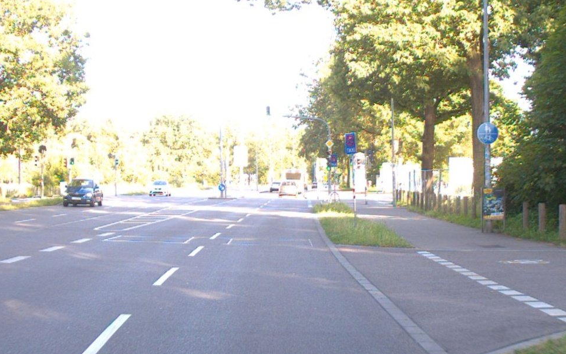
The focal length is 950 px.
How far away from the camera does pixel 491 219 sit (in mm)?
29955

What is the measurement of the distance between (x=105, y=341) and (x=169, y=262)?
8.99m

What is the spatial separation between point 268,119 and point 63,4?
14.3 meters

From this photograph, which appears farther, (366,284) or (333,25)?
(333,25)

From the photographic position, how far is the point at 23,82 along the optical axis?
5882cm

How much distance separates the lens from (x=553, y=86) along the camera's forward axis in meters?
23.8

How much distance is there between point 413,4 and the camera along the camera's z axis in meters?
42.2

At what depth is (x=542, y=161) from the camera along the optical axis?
78.1 feet

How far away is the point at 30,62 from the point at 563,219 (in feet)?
123

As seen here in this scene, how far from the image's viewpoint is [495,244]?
74.3ft

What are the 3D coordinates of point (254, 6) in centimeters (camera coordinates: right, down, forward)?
(-120, -686, 4000)

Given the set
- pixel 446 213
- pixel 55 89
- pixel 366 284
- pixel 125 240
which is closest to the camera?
pixel 366 284

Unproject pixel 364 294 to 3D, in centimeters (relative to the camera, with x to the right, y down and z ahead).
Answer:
(113, 157, 1330)

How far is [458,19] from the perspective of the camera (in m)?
39.6

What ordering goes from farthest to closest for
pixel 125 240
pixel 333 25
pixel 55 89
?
1. pixel 55 89
2. pixel 333 25
3. pixel 125 240

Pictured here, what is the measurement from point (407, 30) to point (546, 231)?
17.9 meters

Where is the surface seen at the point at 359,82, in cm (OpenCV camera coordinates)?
(361, -422, 4485)

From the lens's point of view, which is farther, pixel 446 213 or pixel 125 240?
pixel 446 213

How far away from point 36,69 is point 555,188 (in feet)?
123

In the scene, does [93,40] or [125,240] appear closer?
[125,240]

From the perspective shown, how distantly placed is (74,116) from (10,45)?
9.50 metres

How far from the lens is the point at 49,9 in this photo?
54.5 metres

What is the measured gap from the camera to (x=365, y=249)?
22.3 meters
